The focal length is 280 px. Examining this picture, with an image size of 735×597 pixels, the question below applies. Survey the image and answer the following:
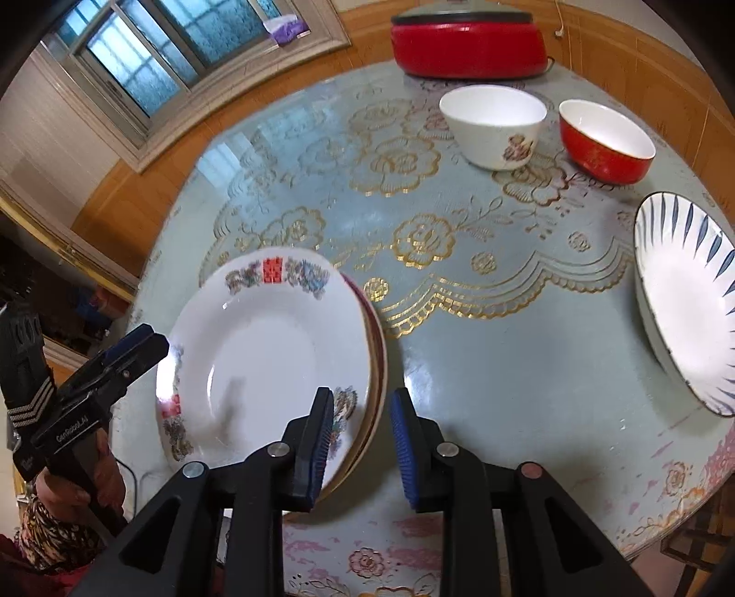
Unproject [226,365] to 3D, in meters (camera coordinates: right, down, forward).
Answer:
(-0.116, 0.039, 0.219)

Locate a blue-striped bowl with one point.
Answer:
[684,299]

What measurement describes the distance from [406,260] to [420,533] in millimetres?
204

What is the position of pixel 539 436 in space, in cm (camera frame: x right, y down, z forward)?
(11.1, 7.3, 14.0)

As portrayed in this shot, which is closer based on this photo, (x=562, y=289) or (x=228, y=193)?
(x=562, y=289)

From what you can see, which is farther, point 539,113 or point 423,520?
point 539,113

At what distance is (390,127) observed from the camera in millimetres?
326

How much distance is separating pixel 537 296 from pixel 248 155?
0.535 m

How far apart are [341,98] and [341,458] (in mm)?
597

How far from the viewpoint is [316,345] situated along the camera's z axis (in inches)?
7.40

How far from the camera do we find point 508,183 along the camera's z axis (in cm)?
22.4

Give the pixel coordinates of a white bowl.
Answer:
[494, 123]

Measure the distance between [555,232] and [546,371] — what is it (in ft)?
0.393

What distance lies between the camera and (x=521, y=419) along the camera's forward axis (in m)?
0.149

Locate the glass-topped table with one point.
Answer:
(505,367)

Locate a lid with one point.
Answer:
[462, 11]

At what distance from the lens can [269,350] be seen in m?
0.209

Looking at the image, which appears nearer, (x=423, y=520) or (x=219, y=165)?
(x=423, y=520)

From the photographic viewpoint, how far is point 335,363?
15.9 centimetres

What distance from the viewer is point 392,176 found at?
0.906 feet

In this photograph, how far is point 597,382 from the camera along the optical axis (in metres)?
0.136

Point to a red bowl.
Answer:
(606, 142)
